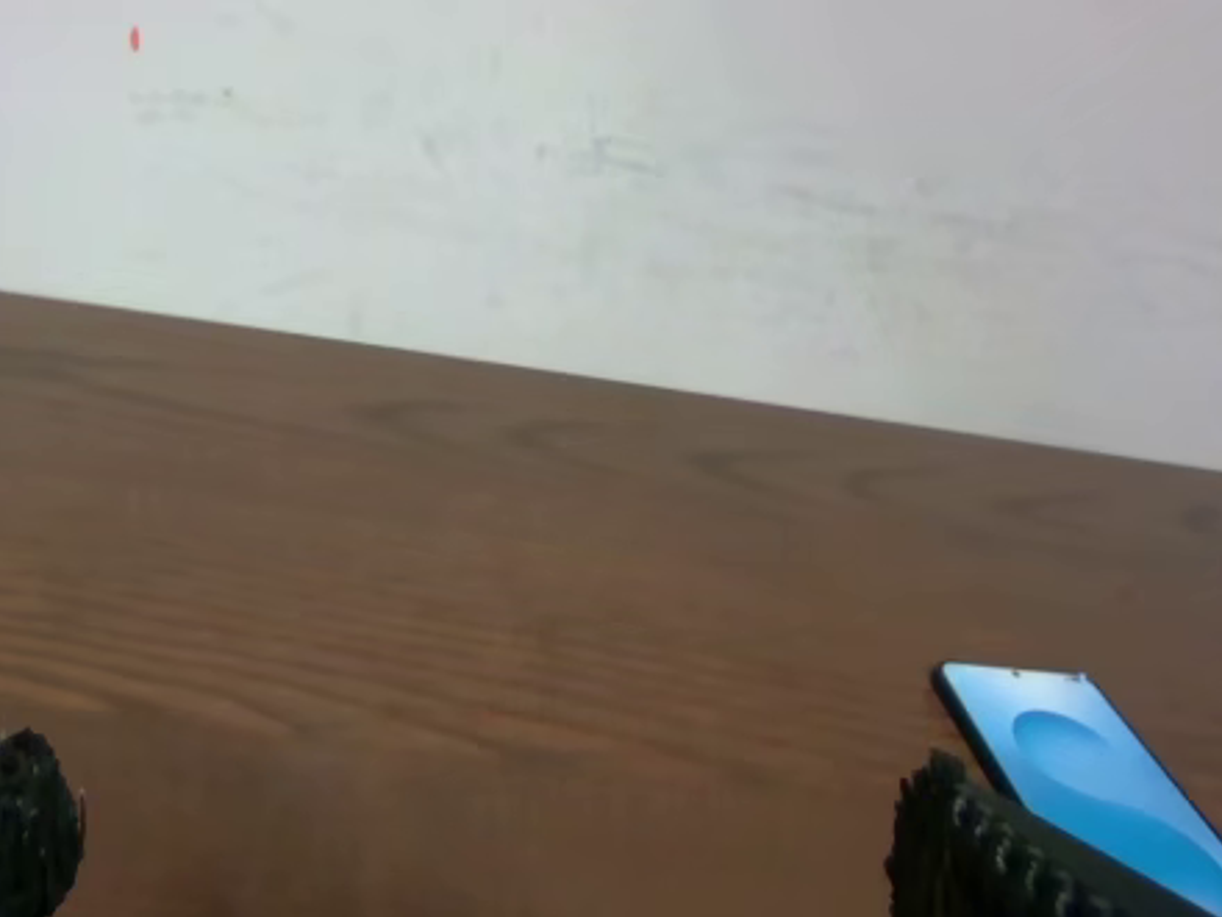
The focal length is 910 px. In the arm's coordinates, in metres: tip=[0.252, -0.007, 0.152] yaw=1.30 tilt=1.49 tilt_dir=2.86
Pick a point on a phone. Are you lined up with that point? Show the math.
Phone: at (1062, 751)
Spot straight below the gripper: below the picture
Offset right in the picture ≈ 0.261 m
Offset up in the picture ≈ 0.192 m
Picture right, in the arm's axes = (cos(yaw), sin(yaw)) = (cos(1.30), sin(1.30)) = (0.267, 0.964)
Picture up, in the arm's axes = (-sin(yaw), cos(yaw)) = (-0.964, 0.267)
Move = offset right × picture right + offset up × picture up = 0.261 × (0.267, 0.964) + 0.192 × (-0.964, 0.267) = (-0.115, 0.303) m
Goal = tip + move = (0.252, -0.007) + (-0.115, 0.303) = (0.137, 0.296) m
Length of the move = √((-0.115)² + 0.303²) = 0.324 m
Lined up (within 0.02 m)? 0.324 ≥ 0.02, so no
